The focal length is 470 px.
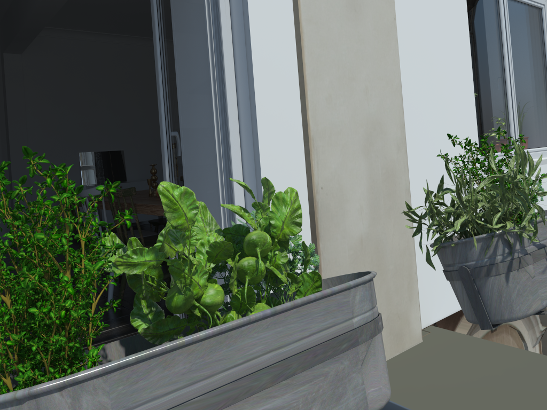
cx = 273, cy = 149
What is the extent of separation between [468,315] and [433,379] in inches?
48.3

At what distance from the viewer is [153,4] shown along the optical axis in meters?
2.35

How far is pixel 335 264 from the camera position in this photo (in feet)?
6.32

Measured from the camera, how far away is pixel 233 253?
23.0 inches

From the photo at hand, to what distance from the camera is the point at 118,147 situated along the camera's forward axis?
7578 millimetres

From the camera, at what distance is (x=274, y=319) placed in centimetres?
49

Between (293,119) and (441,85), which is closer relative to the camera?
(293,119)

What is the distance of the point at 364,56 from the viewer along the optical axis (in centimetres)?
212

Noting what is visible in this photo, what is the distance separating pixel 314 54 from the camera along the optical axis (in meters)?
1.93

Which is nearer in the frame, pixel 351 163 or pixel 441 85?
pixel 351 163

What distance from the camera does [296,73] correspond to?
78.0 inches

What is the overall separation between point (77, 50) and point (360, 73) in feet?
20.7

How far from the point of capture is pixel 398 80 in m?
2.27

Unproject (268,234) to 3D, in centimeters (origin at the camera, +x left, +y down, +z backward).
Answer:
(1, 11, -59)

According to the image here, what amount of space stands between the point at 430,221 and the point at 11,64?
6.18 meters

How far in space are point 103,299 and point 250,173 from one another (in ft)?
7.12

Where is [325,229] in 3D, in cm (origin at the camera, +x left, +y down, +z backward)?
(-21, 33, -190)

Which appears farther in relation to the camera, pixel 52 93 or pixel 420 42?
pixel 52 93

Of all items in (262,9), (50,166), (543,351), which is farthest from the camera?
(543,351)

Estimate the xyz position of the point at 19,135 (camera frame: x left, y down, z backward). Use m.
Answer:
(3.52, -0.19, -6.51)

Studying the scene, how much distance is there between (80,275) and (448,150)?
253cm

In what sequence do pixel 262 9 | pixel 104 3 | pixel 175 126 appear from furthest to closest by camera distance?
pixel 175 126 → pixel 104 3 → pixel 262 9

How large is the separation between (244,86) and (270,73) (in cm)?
11
